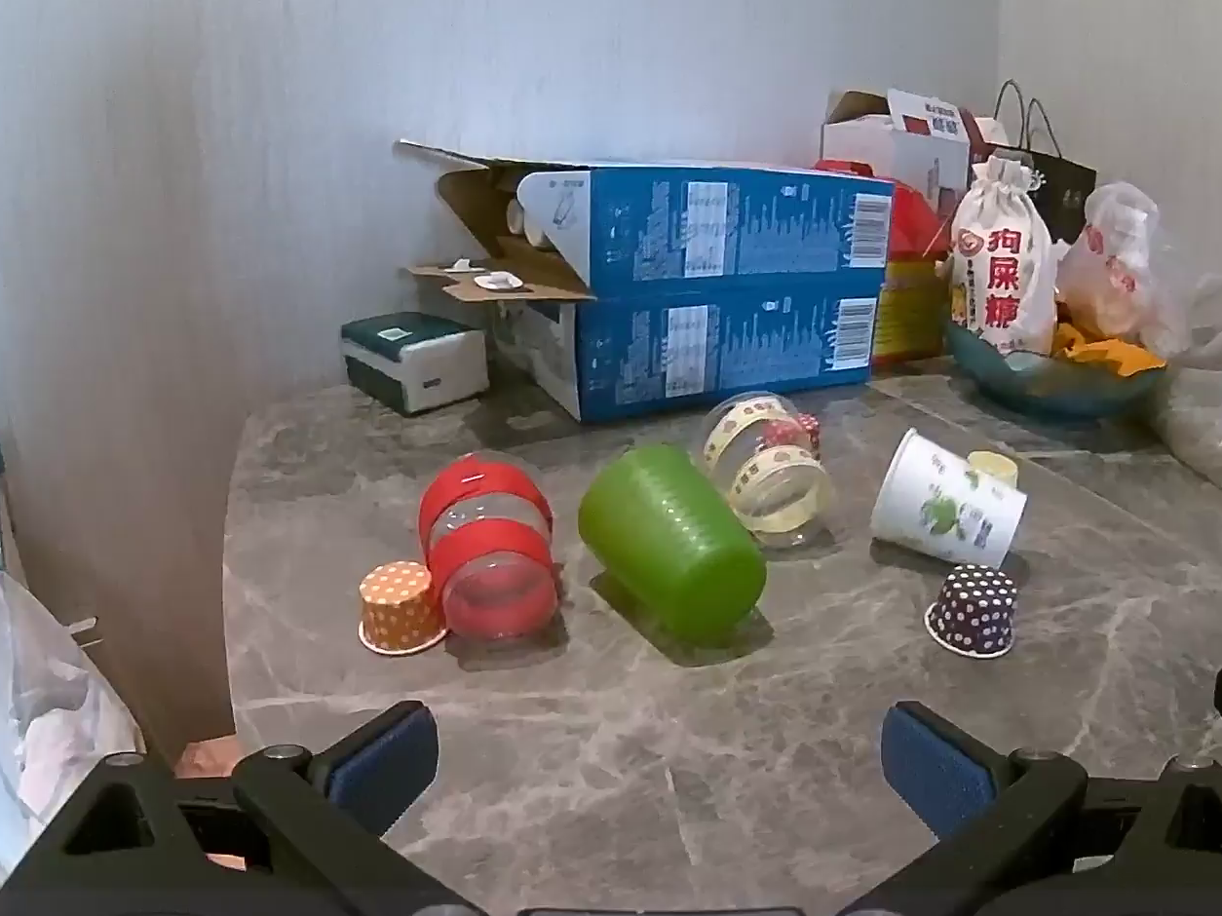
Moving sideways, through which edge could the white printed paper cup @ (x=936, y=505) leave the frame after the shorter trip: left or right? right
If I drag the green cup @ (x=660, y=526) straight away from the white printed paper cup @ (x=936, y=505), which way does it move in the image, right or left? left
